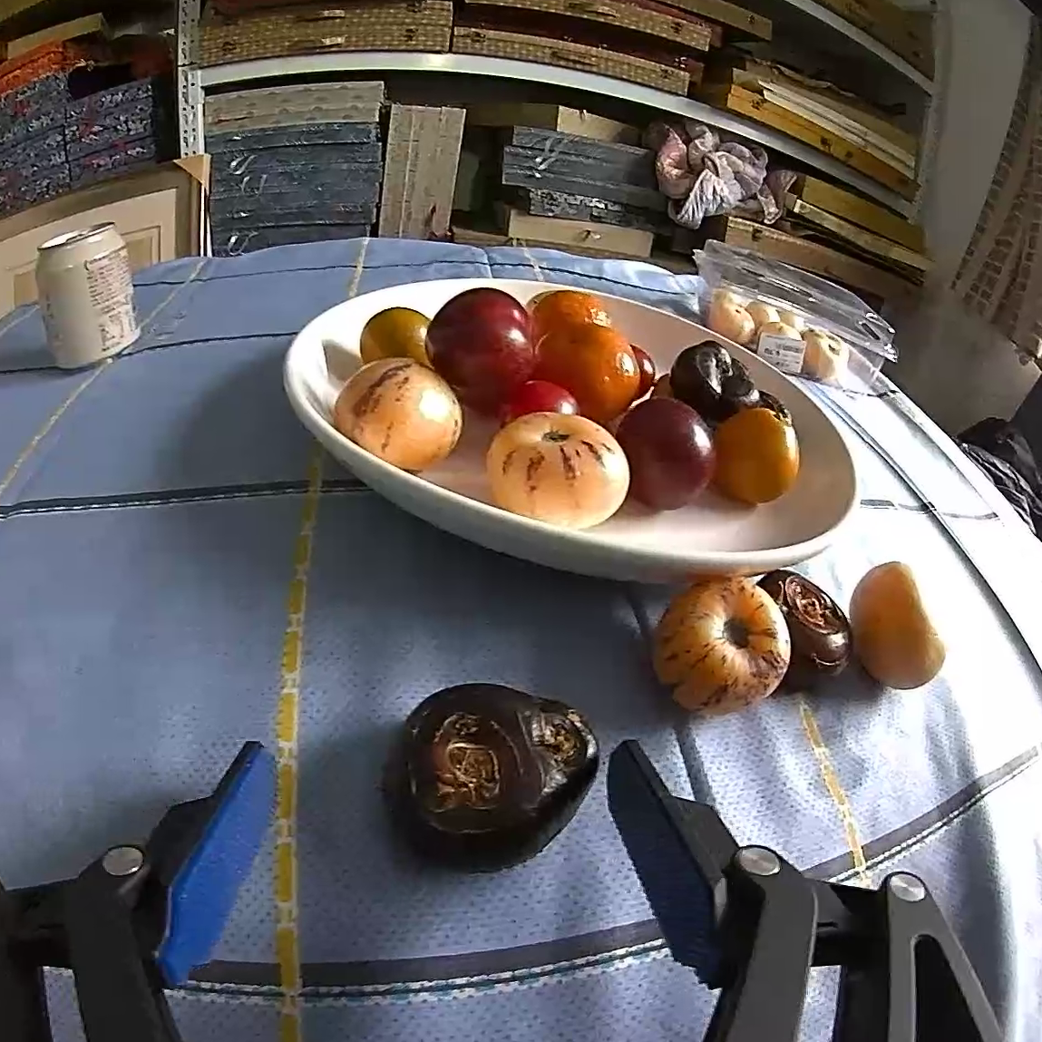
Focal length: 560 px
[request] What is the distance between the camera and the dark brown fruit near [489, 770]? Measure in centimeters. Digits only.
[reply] 11.0
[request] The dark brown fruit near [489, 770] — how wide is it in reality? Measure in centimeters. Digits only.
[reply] 4.0
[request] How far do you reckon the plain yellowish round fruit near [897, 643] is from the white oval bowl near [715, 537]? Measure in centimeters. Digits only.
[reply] 8.0
